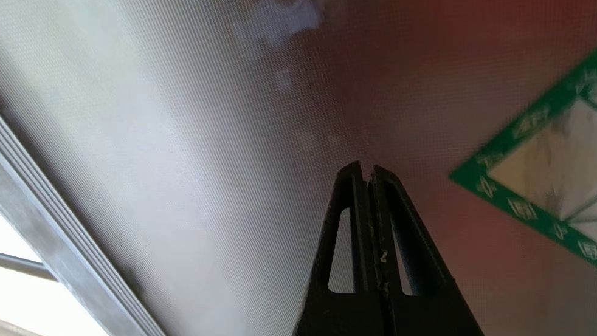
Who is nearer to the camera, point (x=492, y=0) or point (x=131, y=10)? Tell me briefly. Point (x=492, y=0) is nearer.
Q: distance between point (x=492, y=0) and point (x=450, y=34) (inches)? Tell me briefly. I'd say 1.7 in.
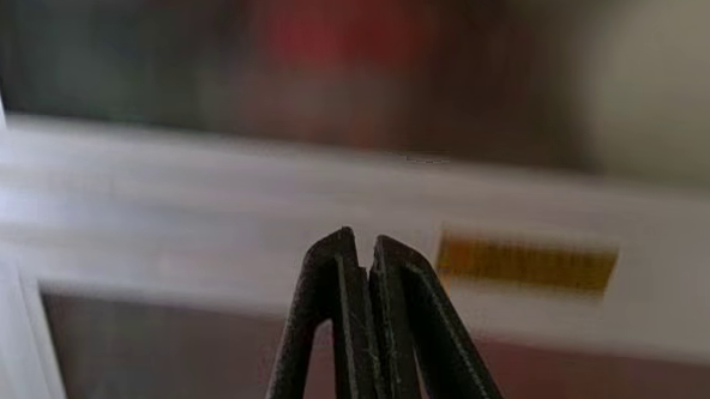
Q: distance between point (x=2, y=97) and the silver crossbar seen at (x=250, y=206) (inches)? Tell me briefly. I'd say 5.3 in.
